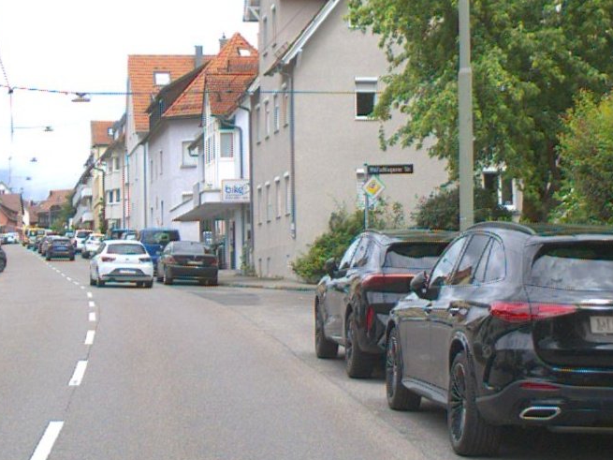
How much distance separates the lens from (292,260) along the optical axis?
5184 centimetres

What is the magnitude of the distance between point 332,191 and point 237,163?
15.5 m

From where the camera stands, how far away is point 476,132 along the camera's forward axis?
35.8 meters

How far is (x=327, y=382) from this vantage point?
51.7 feet

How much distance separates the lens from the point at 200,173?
78248mm

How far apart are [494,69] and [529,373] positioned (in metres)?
22.9

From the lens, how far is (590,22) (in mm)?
33710

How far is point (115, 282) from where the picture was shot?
4627 centimetres

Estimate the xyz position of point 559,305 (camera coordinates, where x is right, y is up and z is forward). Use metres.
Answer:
(1.70, -0.49, 10.27)

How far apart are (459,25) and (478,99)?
250cm

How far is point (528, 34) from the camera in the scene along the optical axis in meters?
34.2

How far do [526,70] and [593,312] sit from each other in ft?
85.3

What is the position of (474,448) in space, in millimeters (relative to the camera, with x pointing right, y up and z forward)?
(1195, -1475, 10783)

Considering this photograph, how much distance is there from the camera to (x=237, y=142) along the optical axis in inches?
2592

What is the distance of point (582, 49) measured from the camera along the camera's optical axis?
3403 centimetres

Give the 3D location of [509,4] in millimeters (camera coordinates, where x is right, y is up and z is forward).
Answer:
(4633, 4909, 34663)
